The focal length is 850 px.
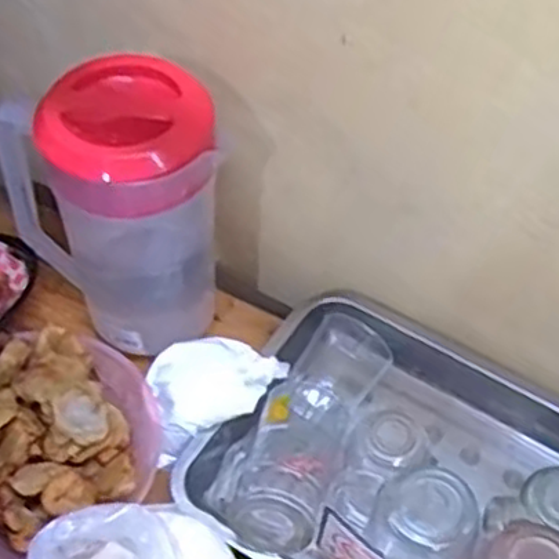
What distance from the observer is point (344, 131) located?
695 mm

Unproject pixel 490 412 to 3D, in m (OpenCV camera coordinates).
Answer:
(0.204, 0.129, 0.811)

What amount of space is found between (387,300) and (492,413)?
0.165m

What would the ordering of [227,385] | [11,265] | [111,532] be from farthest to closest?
[11,265]
[227,385]
[111,532]

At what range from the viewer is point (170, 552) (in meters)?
0.530

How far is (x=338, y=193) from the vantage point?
74.1cm

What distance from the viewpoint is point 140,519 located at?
1.729 feet

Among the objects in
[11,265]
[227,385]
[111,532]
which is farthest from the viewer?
[11,265]

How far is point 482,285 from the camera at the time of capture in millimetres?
692

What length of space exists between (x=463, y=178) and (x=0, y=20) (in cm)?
47.9

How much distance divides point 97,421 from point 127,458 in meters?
0.040

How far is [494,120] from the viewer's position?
1.957ft

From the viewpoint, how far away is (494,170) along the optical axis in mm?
612

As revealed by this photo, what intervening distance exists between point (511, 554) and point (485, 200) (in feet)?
0.820

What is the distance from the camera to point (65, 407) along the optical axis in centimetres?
69.2

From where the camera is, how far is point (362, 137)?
0.686 metres

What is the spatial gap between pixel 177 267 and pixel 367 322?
17.4cm

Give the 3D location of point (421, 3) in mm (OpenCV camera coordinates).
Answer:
(92, -174, 590)

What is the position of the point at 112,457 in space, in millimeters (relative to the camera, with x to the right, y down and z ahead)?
(-137, 147, 691)

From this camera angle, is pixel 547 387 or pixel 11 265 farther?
pixel 11 265

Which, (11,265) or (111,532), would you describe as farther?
(11,265)

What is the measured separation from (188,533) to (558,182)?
34.9 centimetres
